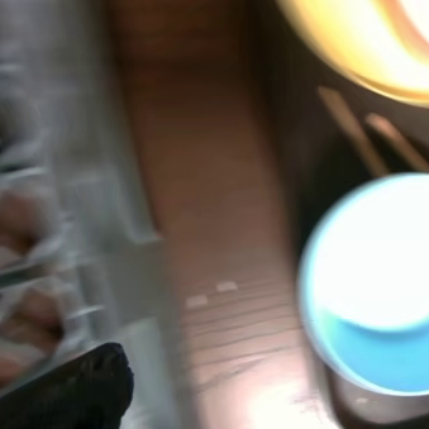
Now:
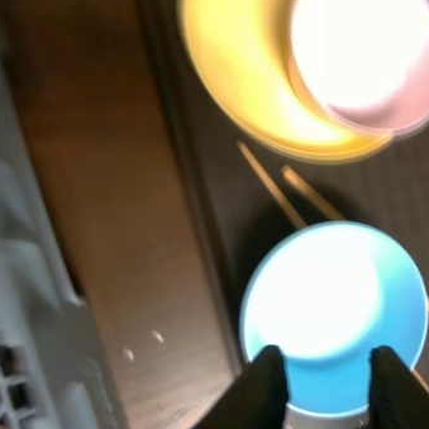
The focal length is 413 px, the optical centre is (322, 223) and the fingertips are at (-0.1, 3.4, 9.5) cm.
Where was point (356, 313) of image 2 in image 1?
out of view
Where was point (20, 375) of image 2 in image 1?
[95, 304]
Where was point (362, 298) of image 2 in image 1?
out of view
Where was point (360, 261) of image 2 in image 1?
out of view
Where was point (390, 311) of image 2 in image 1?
out of view
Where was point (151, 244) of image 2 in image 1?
[229, 188]
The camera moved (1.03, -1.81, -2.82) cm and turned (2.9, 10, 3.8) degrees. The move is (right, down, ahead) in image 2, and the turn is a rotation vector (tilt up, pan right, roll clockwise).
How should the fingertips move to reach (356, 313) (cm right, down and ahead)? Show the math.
Match in image 1: out of view, so can't triangulate
Estimated depth ≈ 28.7 cm
Right of the camera = (x − centre x) × depth ÷ focal length = (356 − 322) × 28.7 ÷ 413 = 2.4 cm
Down from the camera = (y − centre y) × depth ÷ focal length = (313 − 223) × 28.7 ÷ 413 = 6.3 cm
From the fingertips = (right, down, depth) − fingertips = (2.4, 6.3, 28.7) − (-0.1, 3.4, 9.5) = (2.5, 2.9, 19.2) cm
Would the fingertips close on that exact spot? no
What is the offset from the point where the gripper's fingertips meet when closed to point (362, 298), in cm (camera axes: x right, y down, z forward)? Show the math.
Match in image 1: out of view, so can't triangulate
Estimated depth ≈ 28.8 cm
Right of the camera = (x − centre x) × depth ÷ focal length = (362 − 322) × 28.8 ÷ 413 = 2.8 cm
Down from the camera = (y − centre y) × depth ÷ focal length = (298 − 223) × 28.8 ÷ 413 = 5.2 cm
From the fingertips = (right, down, depth) − fingertips = (2.8, 5.2, 28.8) − (-0.1, 3.4, 9.5) = (2.9, 1.8, 19.3) cm
Would the fingertips close on that exact spot? no
